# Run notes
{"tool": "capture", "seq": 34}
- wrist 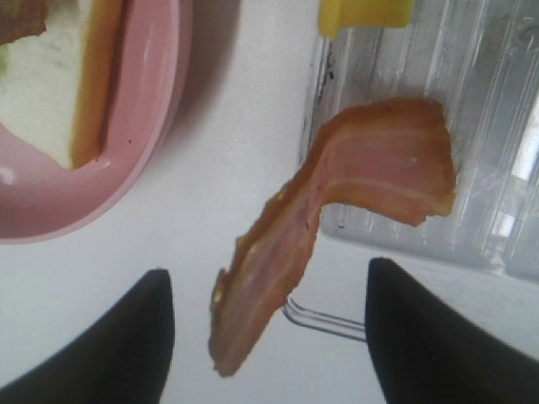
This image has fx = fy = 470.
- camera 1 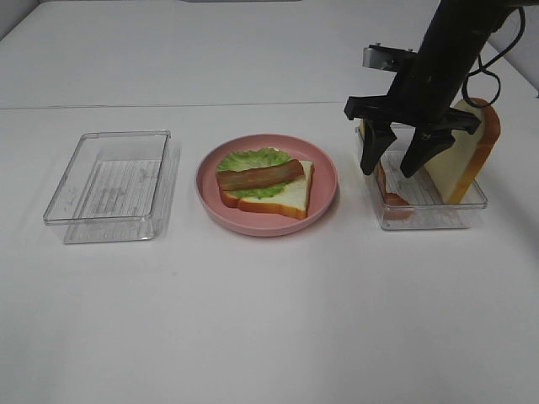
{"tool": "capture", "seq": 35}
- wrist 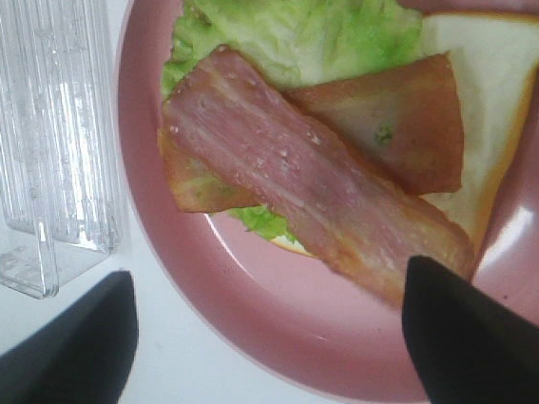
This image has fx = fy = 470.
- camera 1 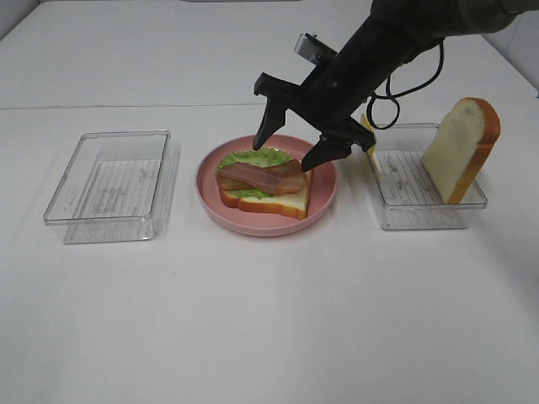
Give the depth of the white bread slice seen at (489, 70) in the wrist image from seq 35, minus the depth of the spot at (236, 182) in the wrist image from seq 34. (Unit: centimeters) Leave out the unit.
-6.6

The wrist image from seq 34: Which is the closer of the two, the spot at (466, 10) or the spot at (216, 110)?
spot at (466, 10)

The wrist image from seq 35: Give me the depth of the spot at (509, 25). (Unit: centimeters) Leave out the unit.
13.9

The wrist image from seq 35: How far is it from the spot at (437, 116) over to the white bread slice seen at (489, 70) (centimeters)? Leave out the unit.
2.1

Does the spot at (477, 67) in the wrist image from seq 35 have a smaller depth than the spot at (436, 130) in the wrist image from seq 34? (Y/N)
Y

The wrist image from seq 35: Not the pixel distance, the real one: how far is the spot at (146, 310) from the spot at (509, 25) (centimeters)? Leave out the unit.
24.8

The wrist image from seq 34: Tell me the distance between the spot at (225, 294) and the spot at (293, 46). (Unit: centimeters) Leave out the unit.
10.8

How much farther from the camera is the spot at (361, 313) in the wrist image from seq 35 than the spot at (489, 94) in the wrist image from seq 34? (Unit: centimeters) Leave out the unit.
3.9

